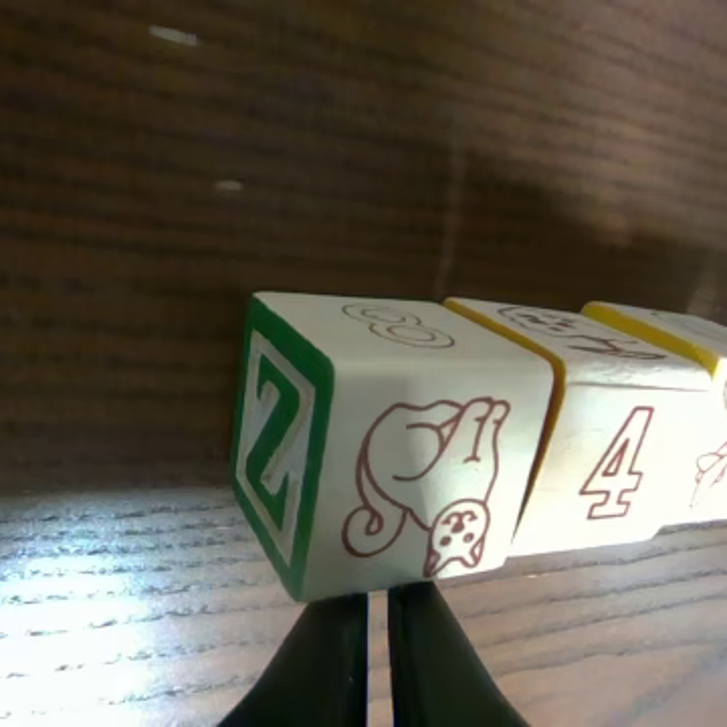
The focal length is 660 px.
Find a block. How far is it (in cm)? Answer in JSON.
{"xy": [388, 417], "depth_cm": 7.1}
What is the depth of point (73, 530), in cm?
9.1
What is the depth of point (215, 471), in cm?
9.7
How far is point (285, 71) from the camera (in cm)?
8.2
